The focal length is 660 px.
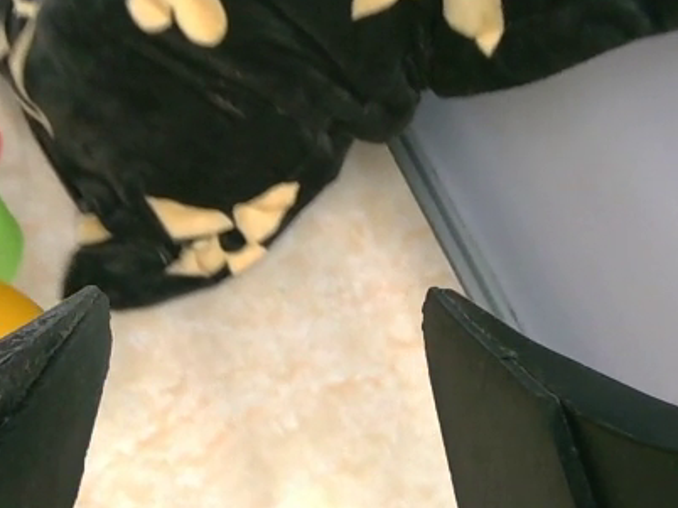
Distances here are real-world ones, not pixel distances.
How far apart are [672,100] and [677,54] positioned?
0.031 metres

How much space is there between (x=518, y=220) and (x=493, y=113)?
0.343 ft

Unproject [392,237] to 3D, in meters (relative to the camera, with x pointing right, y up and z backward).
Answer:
(0.052, 0.018, -0.673)

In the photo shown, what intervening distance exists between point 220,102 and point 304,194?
0.123m

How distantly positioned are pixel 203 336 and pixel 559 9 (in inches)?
15.26

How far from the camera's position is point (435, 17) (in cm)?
43.5

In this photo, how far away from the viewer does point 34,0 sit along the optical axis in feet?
1.790

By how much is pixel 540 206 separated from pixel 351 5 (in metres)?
0.285

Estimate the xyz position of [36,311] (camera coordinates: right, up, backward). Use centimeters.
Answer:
(-16.3, -3.1, -34.5)

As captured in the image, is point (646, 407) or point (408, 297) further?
point (408, 297)

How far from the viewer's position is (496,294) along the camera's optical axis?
2.242 ft

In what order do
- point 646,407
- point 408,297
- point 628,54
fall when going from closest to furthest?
point 646,407 < point 628,54 < point 408,297

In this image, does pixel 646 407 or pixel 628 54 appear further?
pixel 628 54

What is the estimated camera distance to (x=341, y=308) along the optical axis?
630 mm

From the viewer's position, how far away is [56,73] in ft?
1.735

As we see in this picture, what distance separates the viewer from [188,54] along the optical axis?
45.6cm

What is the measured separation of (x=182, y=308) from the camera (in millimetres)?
597

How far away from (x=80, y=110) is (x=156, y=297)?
175 millimetres

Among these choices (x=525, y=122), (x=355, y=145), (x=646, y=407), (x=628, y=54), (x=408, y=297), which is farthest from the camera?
(x=355, y=145)

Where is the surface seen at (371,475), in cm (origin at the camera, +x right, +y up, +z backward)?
(2.7, -18.5, -57.3)

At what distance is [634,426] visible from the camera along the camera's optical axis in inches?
3.02

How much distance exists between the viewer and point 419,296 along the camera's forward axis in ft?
2.139

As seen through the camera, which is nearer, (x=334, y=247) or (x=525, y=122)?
(x=525, y=122)
